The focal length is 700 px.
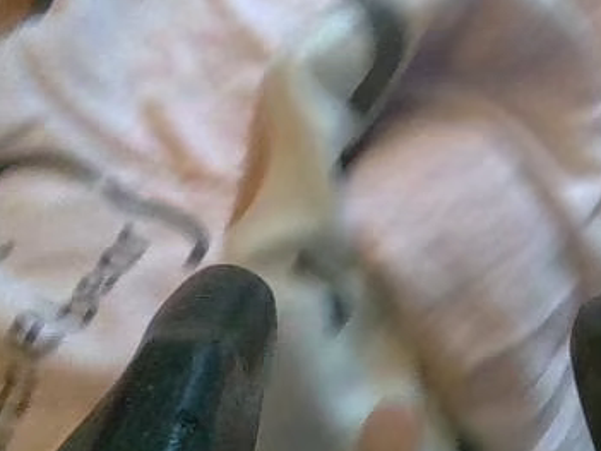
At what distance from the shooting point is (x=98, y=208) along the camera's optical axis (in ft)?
0.76

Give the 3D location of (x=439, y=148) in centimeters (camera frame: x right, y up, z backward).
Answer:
(3.1, 1.7, -15.2)

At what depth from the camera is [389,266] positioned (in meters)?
0.13

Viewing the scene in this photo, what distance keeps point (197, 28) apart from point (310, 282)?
184 mm

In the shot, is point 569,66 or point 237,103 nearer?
point 569,66

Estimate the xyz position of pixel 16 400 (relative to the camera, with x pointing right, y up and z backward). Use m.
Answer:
(-0.076, -0.047, -0.191)

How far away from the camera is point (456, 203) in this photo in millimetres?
144

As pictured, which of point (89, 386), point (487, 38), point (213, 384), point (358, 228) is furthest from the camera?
point (89, 386)

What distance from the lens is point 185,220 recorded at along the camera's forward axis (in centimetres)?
23.4

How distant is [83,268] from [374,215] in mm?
114

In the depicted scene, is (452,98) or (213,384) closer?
(213,384)

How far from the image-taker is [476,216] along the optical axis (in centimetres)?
14.5

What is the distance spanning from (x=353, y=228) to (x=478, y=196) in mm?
32

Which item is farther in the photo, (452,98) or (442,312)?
(452,98)

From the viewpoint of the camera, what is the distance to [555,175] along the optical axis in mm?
162

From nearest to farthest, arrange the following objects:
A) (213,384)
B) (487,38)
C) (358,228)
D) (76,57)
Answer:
(213,384)
(358,228)
(487,38)
(76,57)

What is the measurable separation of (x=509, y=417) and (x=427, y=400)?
0.066 ft

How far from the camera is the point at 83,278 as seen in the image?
0.701 feet

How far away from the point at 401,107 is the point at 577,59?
5.2 cm

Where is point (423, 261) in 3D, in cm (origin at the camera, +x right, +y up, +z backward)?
(2.4, -0.7, -13.5)

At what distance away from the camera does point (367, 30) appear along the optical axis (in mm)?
141

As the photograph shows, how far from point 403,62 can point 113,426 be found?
10.6cm

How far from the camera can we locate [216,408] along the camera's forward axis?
0.07 m
